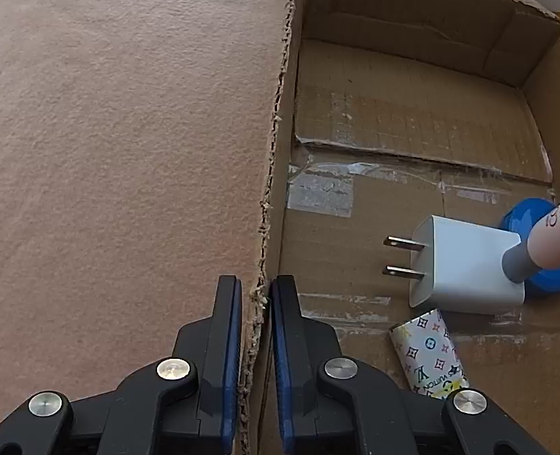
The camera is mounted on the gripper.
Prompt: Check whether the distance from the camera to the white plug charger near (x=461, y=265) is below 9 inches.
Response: Yes

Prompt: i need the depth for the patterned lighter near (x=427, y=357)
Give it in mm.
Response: 144 millimeters

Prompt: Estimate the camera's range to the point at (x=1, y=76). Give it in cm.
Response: 19.6 centimeters

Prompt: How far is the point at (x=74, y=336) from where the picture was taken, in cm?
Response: 14.9 centimeters

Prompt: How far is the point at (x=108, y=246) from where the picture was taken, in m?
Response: 0.166 meters

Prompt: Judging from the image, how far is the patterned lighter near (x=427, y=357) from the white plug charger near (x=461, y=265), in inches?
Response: 1.5 inches

